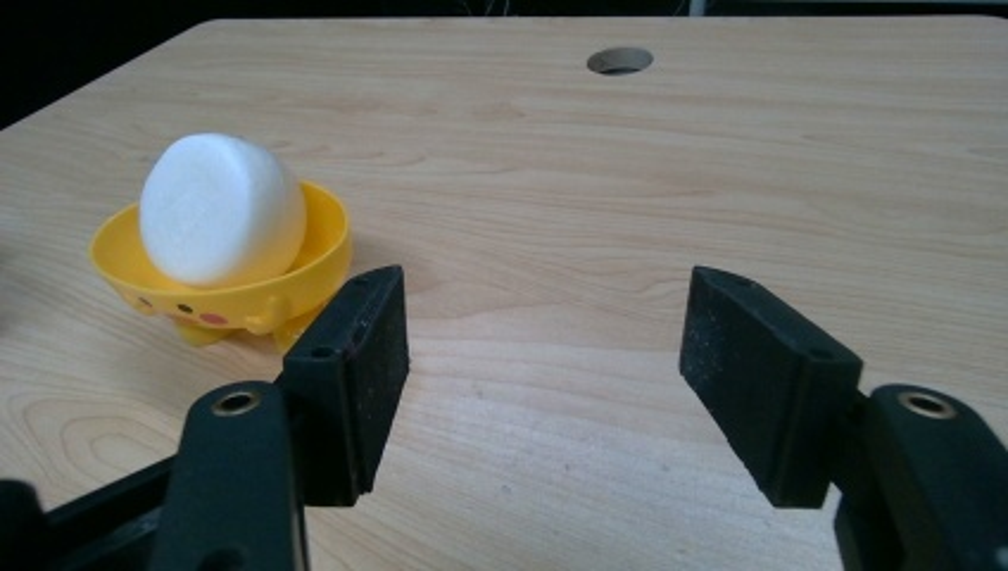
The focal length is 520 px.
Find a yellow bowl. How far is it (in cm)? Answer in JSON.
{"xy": [272, 305], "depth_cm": 19.8}
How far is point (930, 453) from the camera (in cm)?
5.8
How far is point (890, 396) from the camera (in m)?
0.07
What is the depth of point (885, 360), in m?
0.19
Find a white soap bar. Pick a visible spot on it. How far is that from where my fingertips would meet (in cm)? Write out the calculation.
Where the fingertips would meet: pixel (544, 315), depth ≈ 11.2 cm
White soap bar: pixel (222, 198), depth ≈ 20.2 cm
Ahead = object depth − fingertip depth = 20.2 − 11.2 = 9.0 cm
Right of the fingertips ≈ -11.9 cm
Down from the fingertips ≈ -4.0 cm
Straight-line distance = √(ahead² + right² + down²) = √(9.0² + (-11.9)² + (-4.0)²) = 15.4 cm
